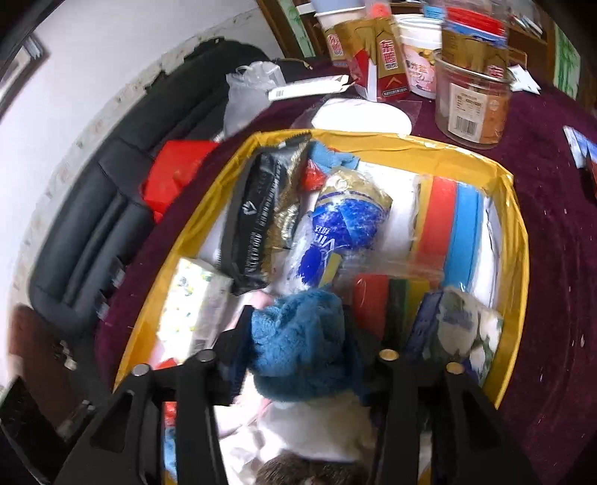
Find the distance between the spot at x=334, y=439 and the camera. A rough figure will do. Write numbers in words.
eight centimetres
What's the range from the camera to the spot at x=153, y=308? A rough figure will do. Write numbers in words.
sixteen centimetres
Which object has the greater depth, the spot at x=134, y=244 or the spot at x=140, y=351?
the spot at x=134, y=244
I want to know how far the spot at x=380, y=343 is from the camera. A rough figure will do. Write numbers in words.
eight centimetres
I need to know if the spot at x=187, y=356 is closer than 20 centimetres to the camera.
yes
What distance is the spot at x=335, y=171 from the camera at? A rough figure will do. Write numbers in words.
fifteen centimetres
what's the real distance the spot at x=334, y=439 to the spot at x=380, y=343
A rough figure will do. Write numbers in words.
five centimetres
